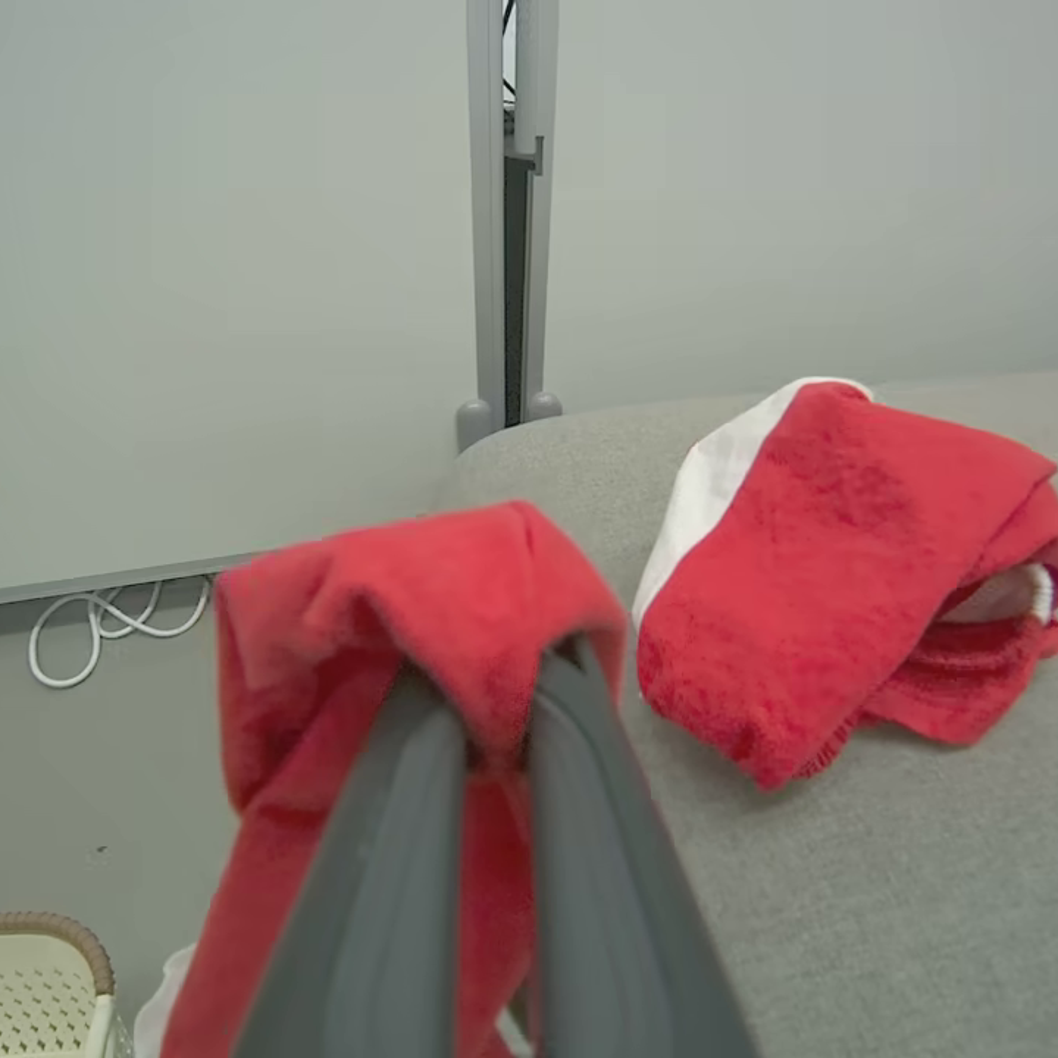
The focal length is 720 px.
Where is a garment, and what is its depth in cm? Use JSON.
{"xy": [866, 563], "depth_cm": 22.7}
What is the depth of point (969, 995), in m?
0.20
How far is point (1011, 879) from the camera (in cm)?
21.9
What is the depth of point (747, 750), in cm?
22.0
